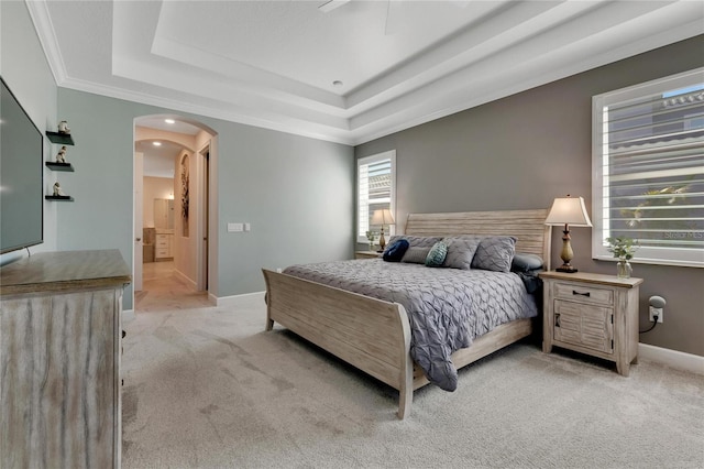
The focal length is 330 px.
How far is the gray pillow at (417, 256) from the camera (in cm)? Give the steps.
Endpoints: (401, 261), (430, 247)
Physical span: about 35.9 cm
Span in the image = sqrt((430 - 401)^2 + (261 - 247)^2) = 32 px
Depth = focal length * physical span / span in the image = 330 * 35.9 / 32 = 370.2 cm
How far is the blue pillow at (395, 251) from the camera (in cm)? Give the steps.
Endpoints: (406, 239), (385, 261)
Physical span: about 35.4 cm
Span in the image = sqrt((406 - 385)^2 + (261 - 239)^2) = 30 px
Depth = focal length * physical span / span in the image = 330 * 35.4 / 30 = 389.4 cm
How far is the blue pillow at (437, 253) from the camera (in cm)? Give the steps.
Endpoints: (443, 239), (433, 267)
Physical span: about 30.0 cm
Span in the image = sqrt((443 - 433)^2 + (267 - 239)^2) = 30 px
Depth = focal length * physical span / span in the image = 330 * 30.0 / 30 = 330.0 cm
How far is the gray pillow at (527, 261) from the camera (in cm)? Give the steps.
Endpoints: (511, 262), (543, 262)
Physical span: about 30.8 cm
Span in the image = 543 - 511 = 32 px
Depth = focal length * physical span / span in the image = 330 * 30.8 / 32 = 317.6 cm
